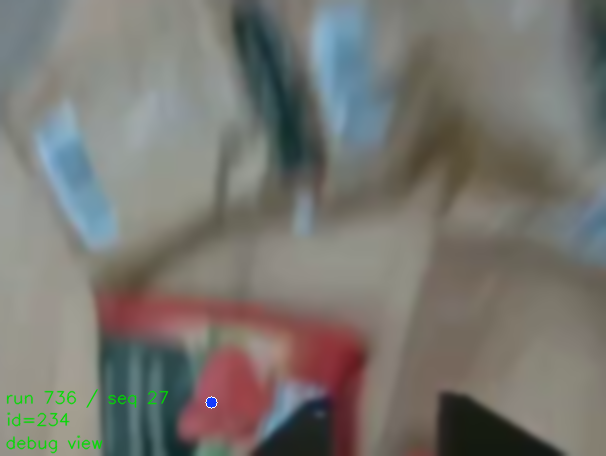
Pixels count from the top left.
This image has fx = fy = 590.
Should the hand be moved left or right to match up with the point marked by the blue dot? left
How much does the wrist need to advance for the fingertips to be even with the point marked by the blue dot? approx. 0.044 m
